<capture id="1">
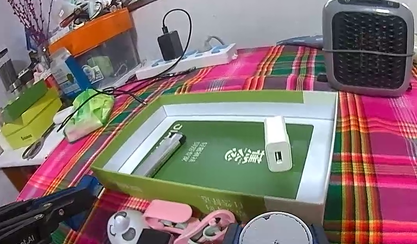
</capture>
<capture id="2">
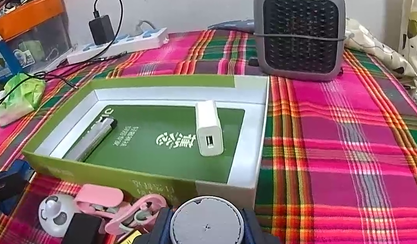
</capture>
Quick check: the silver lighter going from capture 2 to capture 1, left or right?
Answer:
right
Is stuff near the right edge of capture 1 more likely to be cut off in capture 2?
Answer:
no
